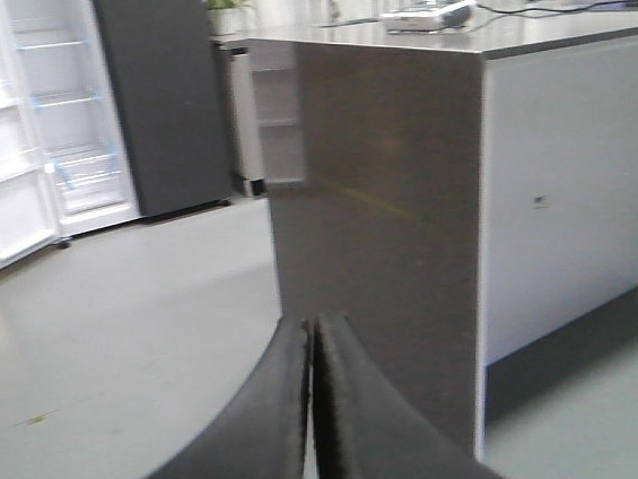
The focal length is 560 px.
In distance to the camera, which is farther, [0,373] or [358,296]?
[0,373]

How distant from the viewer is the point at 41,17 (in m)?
2.656

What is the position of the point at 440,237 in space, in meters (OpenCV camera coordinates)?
(0.222, -0.003, 1.024)

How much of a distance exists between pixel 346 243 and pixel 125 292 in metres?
1.200

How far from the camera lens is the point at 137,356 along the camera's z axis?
177.4 centimetres

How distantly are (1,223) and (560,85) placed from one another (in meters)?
2.121

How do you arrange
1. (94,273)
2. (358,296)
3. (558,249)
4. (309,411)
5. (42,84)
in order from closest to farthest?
(309,411), (358,296), (558,249), (94,273), (42,84)

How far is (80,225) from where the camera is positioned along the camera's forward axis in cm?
269.6

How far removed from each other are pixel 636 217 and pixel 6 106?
7.604ft

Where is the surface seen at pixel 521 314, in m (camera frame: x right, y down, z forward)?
(0.572, 0.213, 1.610)

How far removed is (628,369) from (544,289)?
29.2cm

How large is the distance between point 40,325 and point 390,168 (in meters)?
1.507

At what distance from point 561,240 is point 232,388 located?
40.26 inches

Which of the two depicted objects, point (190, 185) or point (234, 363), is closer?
point (234, 363)

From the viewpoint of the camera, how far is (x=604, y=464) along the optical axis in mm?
1266

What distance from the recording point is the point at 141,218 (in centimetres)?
285.9

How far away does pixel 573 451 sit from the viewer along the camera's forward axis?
1.307 m

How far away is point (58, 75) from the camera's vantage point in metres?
2.830

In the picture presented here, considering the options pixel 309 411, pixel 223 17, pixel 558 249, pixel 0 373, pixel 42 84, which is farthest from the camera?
pixel 223 17

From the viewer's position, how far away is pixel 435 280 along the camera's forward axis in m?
1.073

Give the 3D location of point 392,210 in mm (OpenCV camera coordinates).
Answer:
(146, -57, 1117)

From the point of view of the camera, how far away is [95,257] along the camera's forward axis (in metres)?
2.480

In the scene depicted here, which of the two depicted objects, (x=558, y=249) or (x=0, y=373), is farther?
(x=0, y=373)
